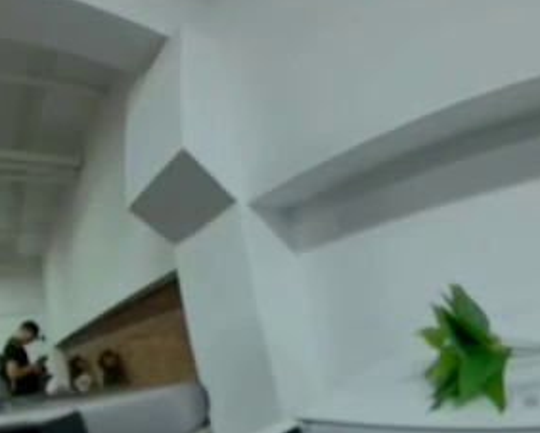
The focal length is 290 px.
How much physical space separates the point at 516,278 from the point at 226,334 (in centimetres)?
80.4

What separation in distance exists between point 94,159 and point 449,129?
244.7 cm

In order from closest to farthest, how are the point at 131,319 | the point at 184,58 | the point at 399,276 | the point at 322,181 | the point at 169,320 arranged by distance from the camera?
the point at 399,276, the point at 322,181, the point at 184,58, the point at 169,320, the point at 131,319

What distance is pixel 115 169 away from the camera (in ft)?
6.200

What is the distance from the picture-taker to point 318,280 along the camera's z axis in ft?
2.831

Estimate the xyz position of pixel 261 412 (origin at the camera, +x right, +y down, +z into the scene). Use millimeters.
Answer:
(-48, 549, 705)

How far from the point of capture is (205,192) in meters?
0.875

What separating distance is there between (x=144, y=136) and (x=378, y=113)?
0.743 meters

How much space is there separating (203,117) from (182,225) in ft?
1.129

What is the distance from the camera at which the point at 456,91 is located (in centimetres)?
51.6

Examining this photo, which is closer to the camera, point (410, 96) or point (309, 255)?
point (410, 96)

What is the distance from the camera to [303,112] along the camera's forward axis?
0.782 metres

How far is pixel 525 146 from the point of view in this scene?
1.750ft

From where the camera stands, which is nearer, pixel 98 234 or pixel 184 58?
pixel 184 58

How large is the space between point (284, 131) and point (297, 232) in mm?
316

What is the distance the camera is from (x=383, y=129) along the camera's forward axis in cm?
61.3

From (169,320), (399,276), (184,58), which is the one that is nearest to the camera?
(399,276)

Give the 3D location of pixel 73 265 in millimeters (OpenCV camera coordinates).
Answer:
(-1842, 345, 2561)

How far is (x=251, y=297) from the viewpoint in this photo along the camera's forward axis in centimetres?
77.2

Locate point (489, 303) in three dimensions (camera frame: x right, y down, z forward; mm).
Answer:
(500, 174, 520)

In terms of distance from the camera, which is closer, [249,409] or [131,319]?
[249,409]

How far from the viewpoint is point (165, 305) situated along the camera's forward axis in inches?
60.47

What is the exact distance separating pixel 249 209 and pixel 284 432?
652 mm
